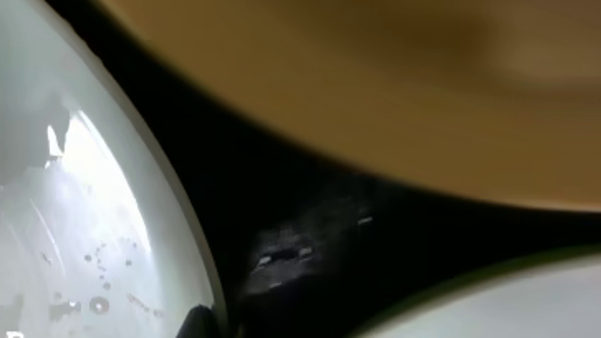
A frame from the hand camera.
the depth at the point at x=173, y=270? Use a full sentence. The range from the camera to the point at x=173, y=270 is 4.0 inches.
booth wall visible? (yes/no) No.
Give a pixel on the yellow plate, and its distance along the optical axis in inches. x=432, y=4, 3.7 inches
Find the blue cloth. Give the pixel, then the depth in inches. I can't tell, because I don't see any blue cloth.
